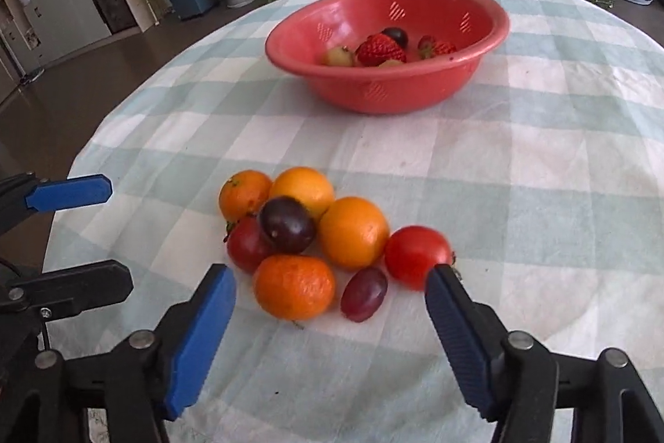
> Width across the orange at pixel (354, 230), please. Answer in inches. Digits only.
1.3
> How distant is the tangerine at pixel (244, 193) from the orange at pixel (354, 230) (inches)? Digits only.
2.9
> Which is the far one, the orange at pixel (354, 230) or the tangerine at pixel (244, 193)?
tangerine
